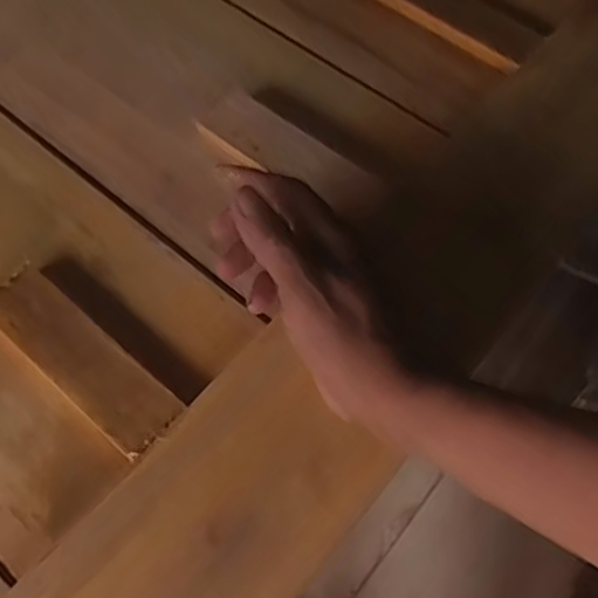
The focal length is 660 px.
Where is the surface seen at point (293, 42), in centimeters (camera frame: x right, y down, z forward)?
(-0.5, -21.4, 55.6)

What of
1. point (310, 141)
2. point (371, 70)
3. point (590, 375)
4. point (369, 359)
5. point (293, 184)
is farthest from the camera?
point (590, 375)

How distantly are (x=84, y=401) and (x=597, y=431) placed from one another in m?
0.28

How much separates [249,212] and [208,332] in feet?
0.35

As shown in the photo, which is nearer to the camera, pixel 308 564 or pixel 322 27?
pixel 308 564

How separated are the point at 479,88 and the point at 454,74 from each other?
0.91 inches

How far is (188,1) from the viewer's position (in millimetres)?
575

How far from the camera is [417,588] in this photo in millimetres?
1203

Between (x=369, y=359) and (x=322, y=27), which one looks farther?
(x=322, y=27)

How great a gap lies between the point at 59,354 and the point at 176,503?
121 mm

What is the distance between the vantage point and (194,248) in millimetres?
463

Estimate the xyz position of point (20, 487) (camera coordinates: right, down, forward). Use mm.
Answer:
(-161, 109, 382)

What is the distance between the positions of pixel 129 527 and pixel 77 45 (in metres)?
0.39

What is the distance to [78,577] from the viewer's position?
347mm

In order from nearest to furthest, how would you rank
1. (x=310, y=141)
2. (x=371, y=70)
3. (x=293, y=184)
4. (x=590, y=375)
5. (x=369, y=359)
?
(x=369, y=359) < (x=293, y=184) < (x=310, y=141) < (x=371, y=70) < (x=590, y=375)

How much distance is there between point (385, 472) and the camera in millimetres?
373

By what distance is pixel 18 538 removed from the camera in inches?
14.52

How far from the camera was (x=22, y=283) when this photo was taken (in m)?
0.43

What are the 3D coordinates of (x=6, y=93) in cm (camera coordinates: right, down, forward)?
(-23.3, -16.4, 52.5)

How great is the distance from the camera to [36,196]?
1.574ft

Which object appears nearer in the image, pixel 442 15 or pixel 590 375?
pixel 442 15

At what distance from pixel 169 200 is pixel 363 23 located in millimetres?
237

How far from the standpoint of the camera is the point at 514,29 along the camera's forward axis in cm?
55.1
